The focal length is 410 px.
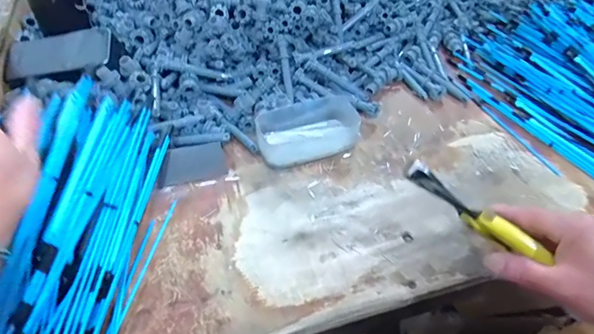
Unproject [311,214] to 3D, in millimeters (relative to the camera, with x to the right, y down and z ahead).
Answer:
(15, 49, 425)

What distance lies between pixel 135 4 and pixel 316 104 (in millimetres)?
290

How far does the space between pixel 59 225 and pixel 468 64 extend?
1.903 feet

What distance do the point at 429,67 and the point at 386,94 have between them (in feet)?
0.29

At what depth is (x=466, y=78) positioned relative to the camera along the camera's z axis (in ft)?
1.99

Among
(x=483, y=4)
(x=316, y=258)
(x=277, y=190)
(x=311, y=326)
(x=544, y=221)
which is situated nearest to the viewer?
(x=544, y=221)

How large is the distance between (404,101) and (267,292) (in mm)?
334

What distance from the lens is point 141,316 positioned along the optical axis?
0.34 metres

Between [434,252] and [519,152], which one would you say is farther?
[519,152]

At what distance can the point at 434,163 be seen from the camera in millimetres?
480

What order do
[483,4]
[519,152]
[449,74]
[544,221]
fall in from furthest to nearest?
[483,4], [449,74], [519,152], [544,221]

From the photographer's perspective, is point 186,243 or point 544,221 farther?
point 186,243

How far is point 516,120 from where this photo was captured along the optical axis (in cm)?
53.7

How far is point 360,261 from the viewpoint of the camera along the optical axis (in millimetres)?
390

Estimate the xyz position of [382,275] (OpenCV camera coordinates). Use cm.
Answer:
(7.8, 10.0, 37.6)

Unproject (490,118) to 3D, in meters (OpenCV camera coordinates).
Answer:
(0.258, -0.064, 0.545)

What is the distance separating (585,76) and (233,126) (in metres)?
0.45

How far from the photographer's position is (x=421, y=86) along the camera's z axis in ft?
1.90

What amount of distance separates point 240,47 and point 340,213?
10.42 inches

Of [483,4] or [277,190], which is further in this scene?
[483,4]

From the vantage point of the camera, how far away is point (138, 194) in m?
0.38

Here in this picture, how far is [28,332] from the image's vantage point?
266 millimetres

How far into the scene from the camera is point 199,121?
0.49m
